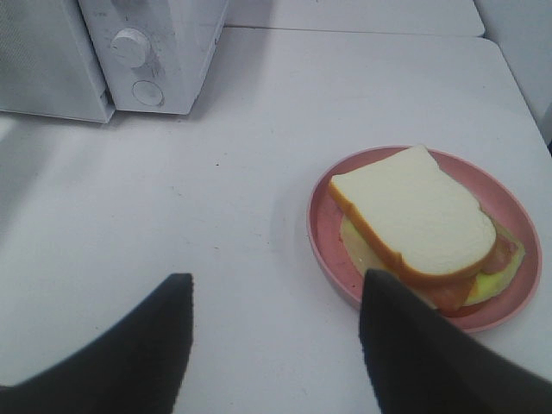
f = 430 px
The scene depth at the round pink plate seen at <323, 232> is 413 mm.
Along the camera's viewing axis, the sandwich seen at <414, 216> is 367 mm out.
Of the point at <507, 286> and the point at <276, 192>, the one with the larger depth is the point at <276, 192>.
The image puts the point at <199, 217> at a depth of 442 mm.
Judging by eye, the point at <193, 241> is 423 mm from the camera.
The depth of the point at <109, 314> is 372 mm.
From the lens, the point at <423, 297> is about 349 mm away.
